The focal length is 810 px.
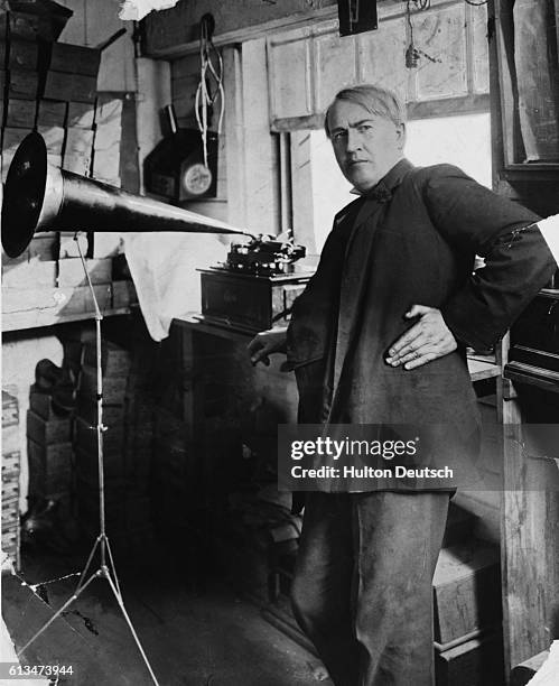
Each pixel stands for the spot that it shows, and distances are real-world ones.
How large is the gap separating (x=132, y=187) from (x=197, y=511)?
1.93 m

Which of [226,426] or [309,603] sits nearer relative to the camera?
[309,603]

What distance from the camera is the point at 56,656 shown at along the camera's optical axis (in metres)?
3.22

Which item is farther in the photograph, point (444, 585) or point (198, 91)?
point (198, 91)

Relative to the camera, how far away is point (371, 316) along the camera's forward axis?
7.47 ft

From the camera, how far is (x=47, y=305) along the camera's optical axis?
4461 millimetres

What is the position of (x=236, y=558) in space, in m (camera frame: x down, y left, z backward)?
(1.06, 0.21, -4.00)

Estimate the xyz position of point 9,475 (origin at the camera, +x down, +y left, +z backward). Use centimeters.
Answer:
(71, 143, -430)

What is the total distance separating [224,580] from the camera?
4129 mm

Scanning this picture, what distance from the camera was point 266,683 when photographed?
3.28 metres

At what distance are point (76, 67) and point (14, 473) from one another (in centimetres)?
218

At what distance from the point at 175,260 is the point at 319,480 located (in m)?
2.16

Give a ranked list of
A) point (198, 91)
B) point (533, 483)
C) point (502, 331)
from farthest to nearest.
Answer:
point (198, 91), point (533, 483), point (502, 331)

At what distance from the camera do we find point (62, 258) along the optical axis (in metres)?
4.51

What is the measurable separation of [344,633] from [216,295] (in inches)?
70.2

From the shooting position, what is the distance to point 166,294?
432 centimetres

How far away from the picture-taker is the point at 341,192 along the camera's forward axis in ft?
13.1

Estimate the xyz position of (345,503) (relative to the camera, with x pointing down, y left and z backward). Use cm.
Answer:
(51, -21, -255)

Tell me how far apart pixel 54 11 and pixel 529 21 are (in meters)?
2.81

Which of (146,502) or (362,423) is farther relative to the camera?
(146,502)

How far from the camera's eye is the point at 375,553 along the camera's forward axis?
7.75 feet

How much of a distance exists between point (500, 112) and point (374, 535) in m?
1.30

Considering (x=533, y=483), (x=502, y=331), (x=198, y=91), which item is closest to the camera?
(x=502, y=331)
